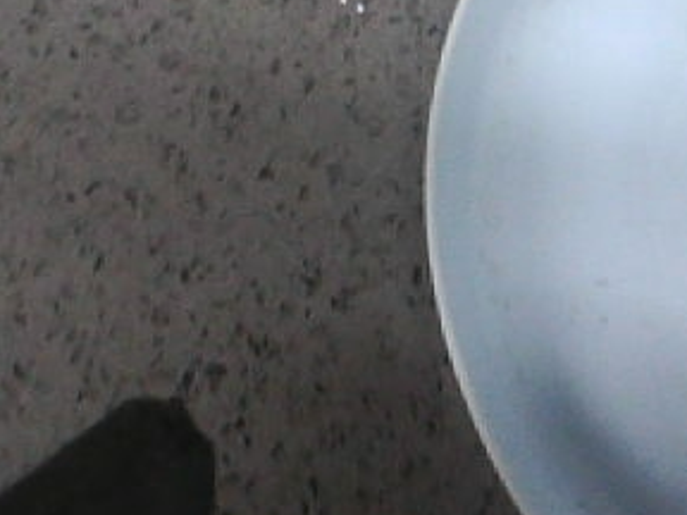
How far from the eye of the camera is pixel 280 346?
0.208 metres

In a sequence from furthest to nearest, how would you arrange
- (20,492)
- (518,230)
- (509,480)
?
1. (518,230)
2. (509,480)
3. (20,492)

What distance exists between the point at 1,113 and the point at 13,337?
0.041 m

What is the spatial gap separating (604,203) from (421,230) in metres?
0.034

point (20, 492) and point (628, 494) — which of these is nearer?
point (20, 492)

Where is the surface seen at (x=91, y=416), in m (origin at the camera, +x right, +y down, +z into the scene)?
(-0.042, 0.027, 0.207)

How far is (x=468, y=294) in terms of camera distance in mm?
190

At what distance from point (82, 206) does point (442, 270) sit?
0.226 ft

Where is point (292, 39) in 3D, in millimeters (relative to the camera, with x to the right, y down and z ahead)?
(-9, -41, 221)

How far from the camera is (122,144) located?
218mm

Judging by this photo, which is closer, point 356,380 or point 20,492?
point 20,492

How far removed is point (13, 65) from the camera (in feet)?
0.729

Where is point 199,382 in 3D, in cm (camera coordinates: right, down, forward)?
(-2.4, 2.1, 20.7)

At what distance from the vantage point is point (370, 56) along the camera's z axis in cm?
22.0

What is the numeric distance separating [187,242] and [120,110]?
2.8 centimetres

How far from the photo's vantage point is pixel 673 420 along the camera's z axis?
20.0 cm

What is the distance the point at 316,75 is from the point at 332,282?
40 millimetres

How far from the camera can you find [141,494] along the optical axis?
0.331 feet

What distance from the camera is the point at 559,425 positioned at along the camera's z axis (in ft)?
0.634

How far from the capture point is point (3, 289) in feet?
0.697

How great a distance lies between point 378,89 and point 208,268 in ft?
0.148

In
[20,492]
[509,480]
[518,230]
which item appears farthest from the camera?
[518,230]

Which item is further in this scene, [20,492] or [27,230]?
[27,230]
